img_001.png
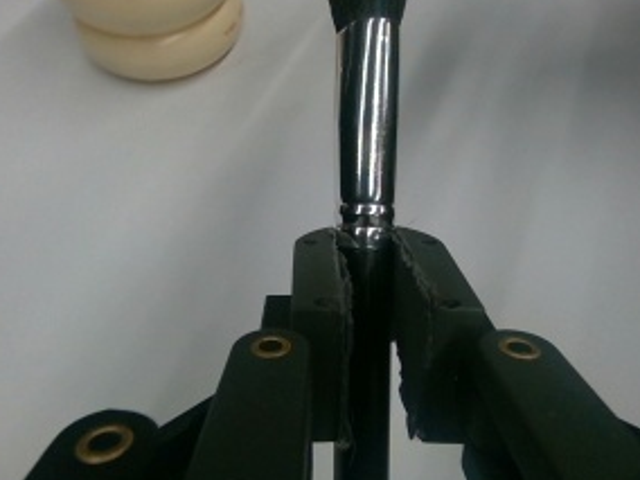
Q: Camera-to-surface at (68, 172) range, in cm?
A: 26.5 cm
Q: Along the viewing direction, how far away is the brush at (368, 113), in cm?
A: 8.6 cm
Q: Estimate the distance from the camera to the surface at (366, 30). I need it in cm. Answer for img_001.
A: 8.3 cm
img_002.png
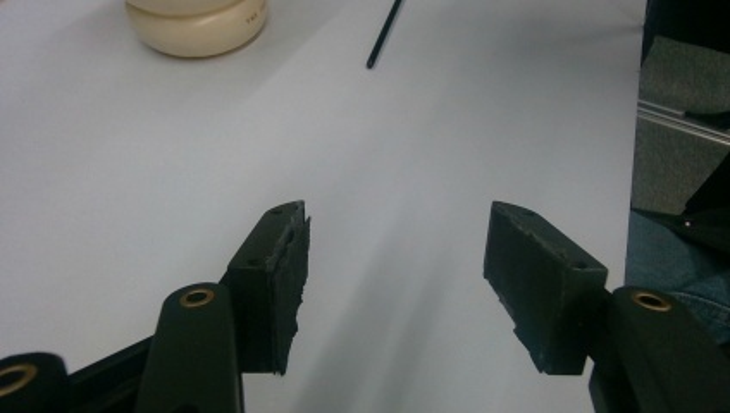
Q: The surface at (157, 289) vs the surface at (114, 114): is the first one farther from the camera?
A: no
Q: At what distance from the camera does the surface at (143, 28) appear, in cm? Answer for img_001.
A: 26.0 cm
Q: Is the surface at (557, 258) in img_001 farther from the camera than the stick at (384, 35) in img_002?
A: no
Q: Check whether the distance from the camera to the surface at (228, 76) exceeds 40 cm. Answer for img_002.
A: no
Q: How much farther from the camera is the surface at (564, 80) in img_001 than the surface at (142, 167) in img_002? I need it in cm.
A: 7.7 cm
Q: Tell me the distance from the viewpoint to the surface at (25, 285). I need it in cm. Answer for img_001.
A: 23.4 cm
